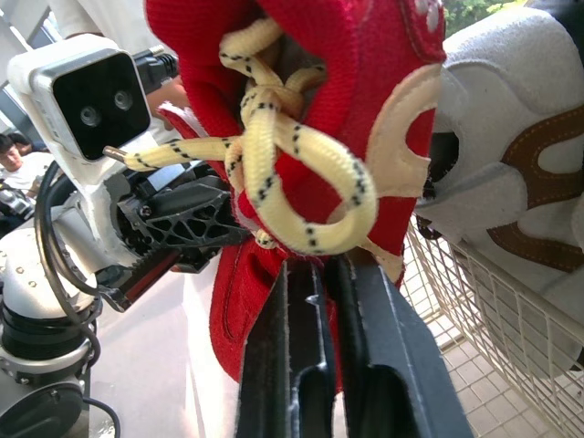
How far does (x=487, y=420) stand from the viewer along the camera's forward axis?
0.697 ft

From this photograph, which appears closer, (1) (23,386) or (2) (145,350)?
(1) (23,386)

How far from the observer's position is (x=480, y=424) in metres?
0.212

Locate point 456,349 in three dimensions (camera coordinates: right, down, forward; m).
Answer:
(0.116, 0.091, 0.253)

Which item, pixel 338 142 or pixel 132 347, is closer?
pixel 338 142

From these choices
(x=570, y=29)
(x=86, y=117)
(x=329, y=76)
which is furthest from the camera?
(x=86, y=117)

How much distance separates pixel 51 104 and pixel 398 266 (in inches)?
5.67

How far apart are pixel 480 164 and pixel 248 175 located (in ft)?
0.283

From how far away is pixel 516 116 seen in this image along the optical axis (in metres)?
0.109

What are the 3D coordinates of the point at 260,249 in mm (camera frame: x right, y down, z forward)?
(-10, 9, 114)

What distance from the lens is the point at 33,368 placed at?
0.248 m

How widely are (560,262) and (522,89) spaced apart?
0.065 meters

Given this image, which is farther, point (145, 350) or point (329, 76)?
point (145, 350)

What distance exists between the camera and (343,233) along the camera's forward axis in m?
0.066

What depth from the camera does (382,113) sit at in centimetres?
7.4

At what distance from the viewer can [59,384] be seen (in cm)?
26.4

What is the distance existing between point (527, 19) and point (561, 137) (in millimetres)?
38

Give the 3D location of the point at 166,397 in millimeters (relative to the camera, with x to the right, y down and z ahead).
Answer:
(-125, 174, 349)

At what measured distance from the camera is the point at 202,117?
90mm

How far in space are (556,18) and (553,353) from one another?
0.414ft

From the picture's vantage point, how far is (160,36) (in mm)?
75

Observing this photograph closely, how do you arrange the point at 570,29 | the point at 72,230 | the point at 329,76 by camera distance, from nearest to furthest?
1. the point at 329,76
2. the point at 570,29
3. the point at 72,230

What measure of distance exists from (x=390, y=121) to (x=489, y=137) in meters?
0.055
